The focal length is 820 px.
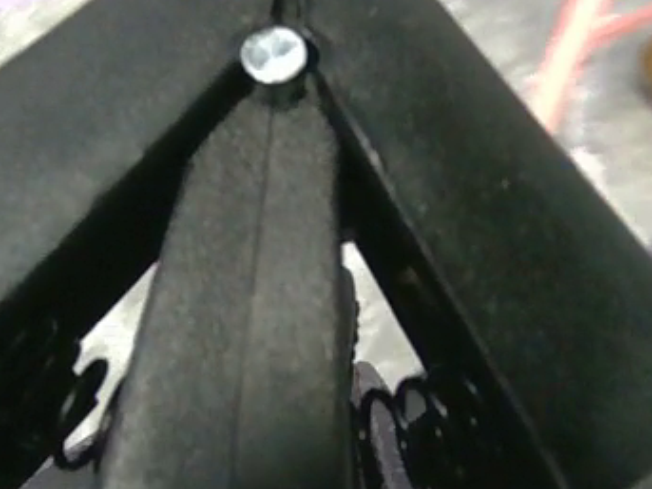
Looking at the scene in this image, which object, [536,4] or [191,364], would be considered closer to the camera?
[191,364]

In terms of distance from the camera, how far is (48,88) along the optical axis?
0.073 metres

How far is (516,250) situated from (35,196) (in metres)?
0.039

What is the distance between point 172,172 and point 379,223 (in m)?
0.019

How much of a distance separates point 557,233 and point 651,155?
0.438 meters

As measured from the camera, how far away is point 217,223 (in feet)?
0.230

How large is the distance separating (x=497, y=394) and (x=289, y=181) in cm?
2.6

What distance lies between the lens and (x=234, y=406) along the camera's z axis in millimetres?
63

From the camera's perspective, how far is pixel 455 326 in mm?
64

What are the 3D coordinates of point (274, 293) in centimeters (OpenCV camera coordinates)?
(-0.4, 0.4, 6.8)

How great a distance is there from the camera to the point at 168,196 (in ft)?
0.246

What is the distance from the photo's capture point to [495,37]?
518mm

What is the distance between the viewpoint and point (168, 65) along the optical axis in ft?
0.247

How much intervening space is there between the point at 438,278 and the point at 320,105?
2.1cm

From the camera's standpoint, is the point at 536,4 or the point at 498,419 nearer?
the point at 498,419

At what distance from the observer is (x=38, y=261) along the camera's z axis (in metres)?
0.064

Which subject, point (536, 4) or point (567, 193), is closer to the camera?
point (567, 193)

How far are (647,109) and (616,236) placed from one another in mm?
468

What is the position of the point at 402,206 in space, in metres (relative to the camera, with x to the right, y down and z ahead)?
(0.006, -0.003, 0.067)

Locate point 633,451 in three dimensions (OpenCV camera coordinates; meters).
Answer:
(0.022, 0.015, 0.058)

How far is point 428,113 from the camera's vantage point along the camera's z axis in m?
0.072
